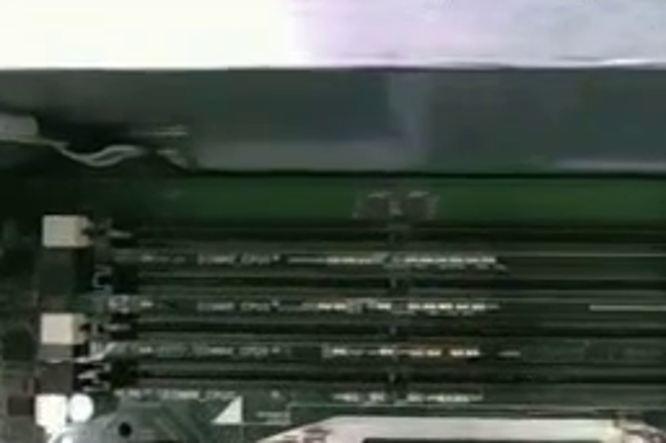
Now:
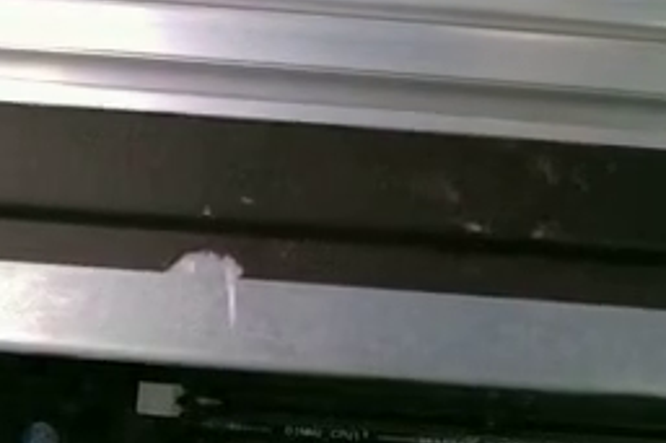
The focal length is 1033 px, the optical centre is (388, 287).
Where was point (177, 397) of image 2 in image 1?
[82, 229]
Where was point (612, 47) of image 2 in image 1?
out of view
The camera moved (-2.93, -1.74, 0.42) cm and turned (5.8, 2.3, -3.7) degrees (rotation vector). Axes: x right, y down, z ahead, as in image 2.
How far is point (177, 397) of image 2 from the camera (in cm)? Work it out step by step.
In image 1: (82, 229)
Lens distortion: small
With the camera's turn undone = (82, 229) rotated by (-5.8, -2.3, 3.7) degrees = (38, 312)
Disparity in x = 38 − 177 = -139 px
Pixels from centre = 38 − 388 = -350 px
Depth = (focal length × move right − pixels from centre × move ahead) / disparity = (1033 × (-2.93) − (-350) × 0.42) / (-139) = (-3026.69 − (-147)) / (-139) = -2879.69 / (-139) = 20.7 cm
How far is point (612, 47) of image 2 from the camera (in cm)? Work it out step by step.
In image 1: out of view, so can't triangulate
Depth by eye ≈ 25.9 cm
